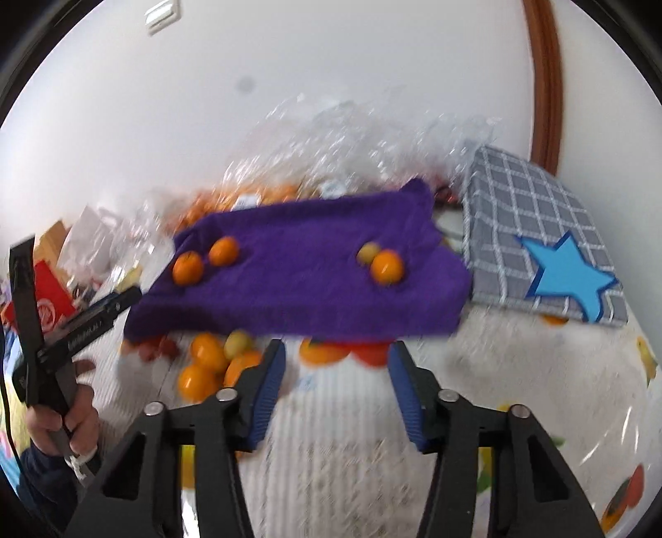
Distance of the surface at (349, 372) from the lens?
That's 0.198 metres.

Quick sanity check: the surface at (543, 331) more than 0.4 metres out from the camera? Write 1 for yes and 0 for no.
0

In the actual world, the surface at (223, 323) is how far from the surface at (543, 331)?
Roughly 0.318 metres.

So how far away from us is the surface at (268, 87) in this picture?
0.377 metres from the camera.

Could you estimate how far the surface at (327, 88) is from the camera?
Approximately 0.385 metres.

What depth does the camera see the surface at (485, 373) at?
Its depth is about 0.176 metres.

